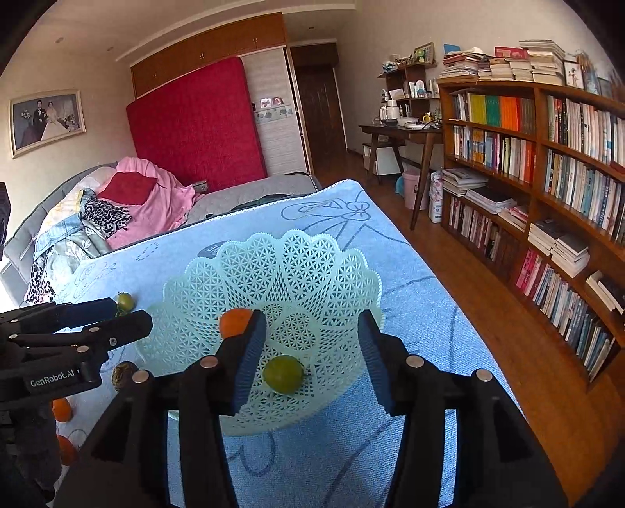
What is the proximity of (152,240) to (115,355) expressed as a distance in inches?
13.78

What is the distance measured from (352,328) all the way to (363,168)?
142.21 inches

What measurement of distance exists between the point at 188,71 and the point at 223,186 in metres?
1.859

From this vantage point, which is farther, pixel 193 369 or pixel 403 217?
pixel 403 217

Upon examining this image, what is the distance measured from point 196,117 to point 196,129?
0.557 feet

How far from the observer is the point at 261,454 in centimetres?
12.6

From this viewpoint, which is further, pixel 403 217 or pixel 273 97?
pixel 273 97

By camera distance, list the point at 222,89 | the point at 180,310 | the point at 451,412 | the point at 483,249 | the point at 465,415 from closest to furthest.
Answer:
1. the point at 465,415
2. the point at 451,412
3. the point at 180,310
4. the point at 483,249
5. the point at 222,89

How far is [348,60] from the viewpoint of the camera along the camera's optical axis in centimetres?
312.0

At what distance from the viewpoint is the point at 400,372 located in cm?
7.2

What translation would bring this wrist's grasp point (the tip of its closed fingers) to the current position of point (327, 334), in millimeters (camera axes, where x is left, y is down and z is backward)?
(-15, 33, -75)

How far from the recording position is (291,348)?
0.658 ft

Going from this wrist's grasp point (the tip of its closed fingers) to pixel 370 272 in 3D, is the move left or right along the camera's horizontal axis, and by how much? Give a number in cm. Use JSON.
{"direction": "right", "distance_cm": 4.6}

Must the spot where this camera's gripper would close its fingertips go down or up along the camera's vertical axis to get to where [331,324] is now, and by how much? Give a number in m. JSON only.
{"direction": "down", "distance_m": 0.024}

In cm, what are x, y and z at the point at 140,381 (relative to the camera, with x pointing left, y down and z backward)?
(5.9, 4.4, -6.0)

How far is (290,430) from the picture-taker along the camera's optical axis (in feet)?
0.461

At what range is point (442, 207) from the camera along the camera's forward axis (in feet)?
5.294

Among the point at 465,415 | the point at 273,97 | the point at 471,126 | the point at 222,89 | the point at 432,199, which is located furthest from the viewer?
the point at 273,97

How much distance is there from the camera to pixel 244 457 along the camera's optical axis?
0.412 ft

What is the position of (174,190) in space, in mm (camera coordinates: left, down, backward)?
(1185, -580, -1808)

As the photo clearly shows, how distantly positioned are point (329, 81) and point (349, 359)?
5.717m

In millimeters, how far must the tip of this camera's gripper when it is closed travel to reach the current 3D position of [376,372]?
54

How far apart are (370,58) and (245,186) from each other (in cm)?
249.2

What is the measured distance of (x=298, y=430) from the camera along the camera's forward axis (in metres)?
0.140

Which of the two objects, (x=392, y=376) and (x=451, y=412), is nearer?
(x=392, y=376)

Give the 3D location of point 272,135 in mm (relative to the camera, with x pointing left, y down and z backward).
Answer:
(499, -1650, -2951)

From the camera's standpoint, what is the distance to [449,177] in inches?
53.32
